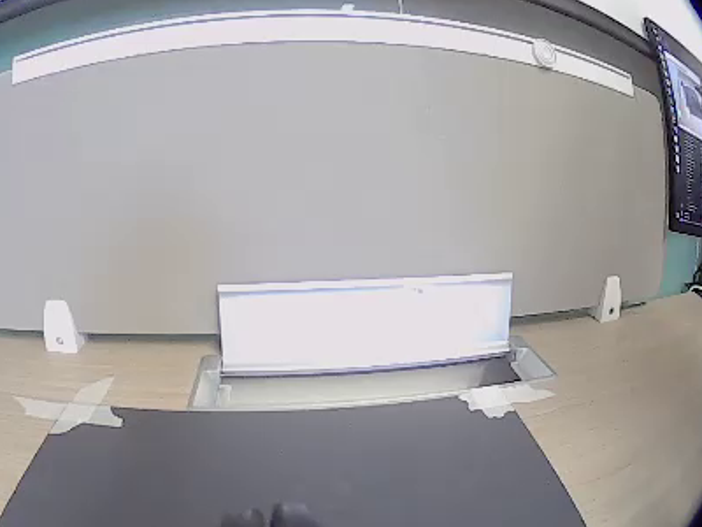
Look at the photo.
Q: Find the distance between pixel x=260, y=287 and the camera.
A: 0.482 m
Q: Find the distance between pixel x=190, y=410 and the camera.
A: 0.385 m
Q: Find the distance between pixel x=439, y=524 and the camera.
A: 0.253 m
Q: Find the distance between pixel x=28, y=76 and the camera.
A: 0.395 m
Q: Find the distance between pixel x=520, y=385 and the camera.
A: 0.418 m
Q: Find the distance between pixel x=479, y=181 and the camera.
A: 0.490 m
